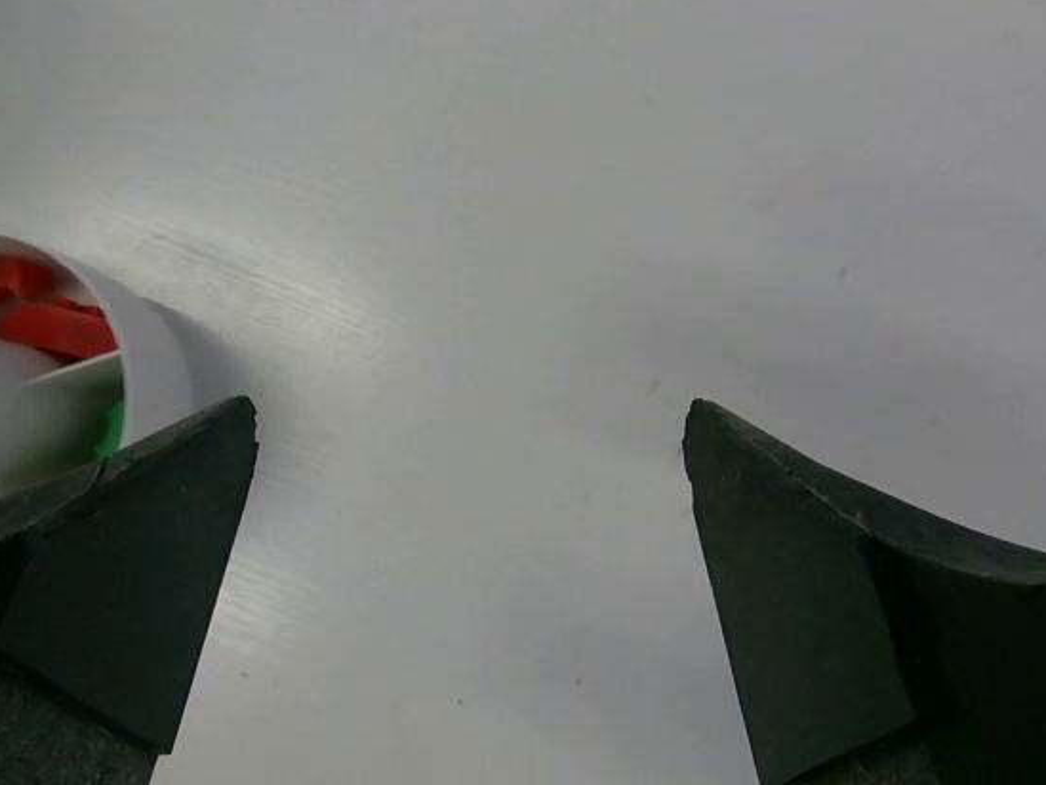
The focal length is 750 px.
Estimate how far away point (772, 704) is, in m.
0.102
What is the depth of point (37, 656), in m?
0.080
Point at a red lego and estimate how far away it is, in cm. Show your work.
Position in the image: (65, 328)
Endpoints: (51, 351), (65, 299)
Apparent size = sqrt((65 - 51)**2 + (351 - 299)**2) = 54 px
Actual size ~ 2.4 cm
Depth = focal length * actual size / apparent size = 750 * 2.4 / 54 = 33.3 cm
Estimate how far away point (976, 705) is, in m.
0.060
